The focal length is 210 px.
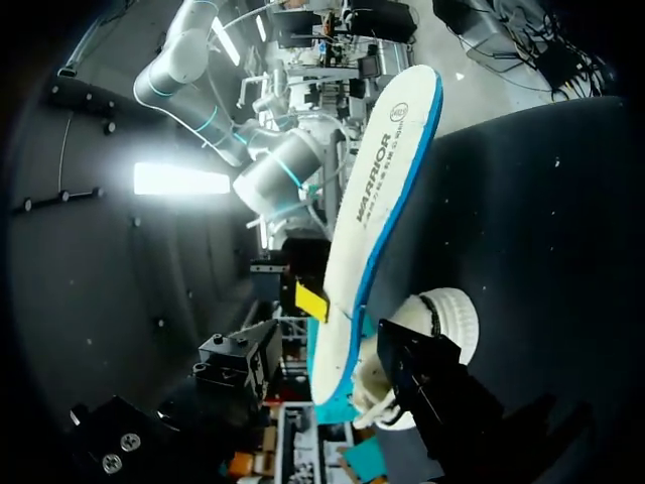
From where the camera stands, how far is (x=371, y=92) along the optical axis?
5.682 ft

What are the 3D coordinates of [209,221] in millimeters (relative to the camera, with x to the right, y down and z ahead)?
(-2414, -560, 3773)

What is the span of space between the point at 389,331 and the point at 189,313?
12.762 ft

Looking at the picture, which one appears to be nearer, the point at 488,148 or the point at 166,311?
the point at 488,148

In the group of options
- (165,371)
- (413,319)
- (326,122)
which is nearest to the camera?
(413,319)

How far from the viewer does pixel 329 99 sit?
10.650 feet

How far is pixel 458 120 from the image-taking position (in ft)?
0.493

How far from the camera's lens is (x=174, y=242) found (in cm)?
265.6

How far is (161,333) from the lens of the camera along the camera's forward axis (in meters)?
2.146

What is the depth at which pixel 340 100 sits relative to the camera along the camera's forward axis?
3219mm

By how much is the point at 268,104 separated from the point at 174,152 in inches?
88.30

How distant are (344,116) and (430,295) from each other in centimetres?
364.0

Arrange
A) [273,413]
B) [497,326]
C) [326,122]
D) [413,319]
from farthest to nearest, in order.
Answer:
1. [326,122]
2. [273,413]
3. [413,319]
4. [497,326]

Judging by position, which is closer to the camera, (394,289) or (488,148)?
(488,148)

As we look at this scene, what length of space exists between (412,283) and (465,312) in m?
0.133

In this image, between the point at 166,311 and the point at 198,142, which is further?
the point at 198,142

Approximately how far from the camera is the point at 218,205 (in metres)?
4.105

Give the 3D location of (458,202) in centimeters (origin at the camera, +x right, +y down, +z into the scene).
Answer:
(11.9, -4.3, 16.8)

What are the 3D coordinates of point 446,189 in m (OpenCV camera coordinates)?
(0.117, -0.060, 0.184)

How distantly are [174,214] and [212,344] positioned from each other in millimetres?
3483

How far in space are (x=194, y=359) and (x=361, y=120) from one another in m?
4.576

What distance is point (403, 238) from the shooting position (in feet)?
1.003

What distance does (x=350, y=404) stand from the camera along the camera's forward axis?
430 millimetres
